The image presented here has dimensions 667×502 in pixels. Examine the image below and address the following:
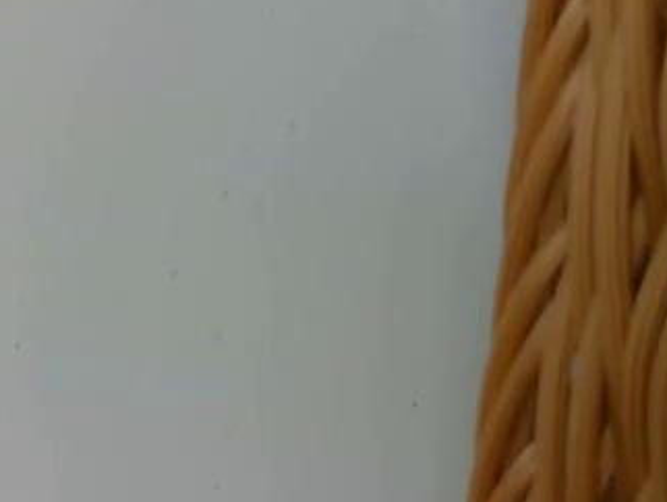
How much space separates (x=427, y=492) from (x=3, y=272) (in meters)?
0.102

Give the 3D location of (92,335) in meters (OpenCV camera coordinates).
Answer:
(-0.042, 0.015, 0.220)

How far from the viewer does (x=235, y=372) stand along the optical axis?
0.236 m

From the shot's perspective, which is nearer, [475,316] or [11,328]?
[11,328]

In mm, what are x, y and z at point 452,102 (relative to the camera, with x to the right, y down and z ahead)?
(23, -29, 257)

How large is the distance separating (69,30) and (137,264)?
0.136 feet

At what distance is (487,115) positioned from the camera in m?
0.260

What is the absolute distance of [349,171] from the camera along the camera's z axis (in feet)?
0.805

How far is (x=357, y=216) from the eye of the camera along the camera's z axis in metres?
0.247

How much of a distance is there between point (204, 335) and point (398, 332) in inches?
1.69

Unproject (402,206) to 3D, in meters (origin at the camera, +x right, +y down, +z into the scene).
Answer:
(0.014, -0.009, 0.252)

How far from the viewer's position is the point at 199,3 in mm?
227

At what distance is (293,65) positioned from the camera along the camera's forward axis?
23.8cm

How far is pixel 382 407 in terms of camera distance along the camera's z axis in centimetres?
25.4

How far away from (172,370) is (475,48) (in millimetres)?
88

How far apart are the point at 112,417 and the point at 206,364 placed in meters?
0.020

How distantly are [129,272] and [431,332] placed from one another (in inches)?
2.65

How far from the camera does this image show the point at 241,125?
233mm

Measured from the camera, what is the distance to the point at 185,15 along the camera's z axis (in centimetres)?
22.5
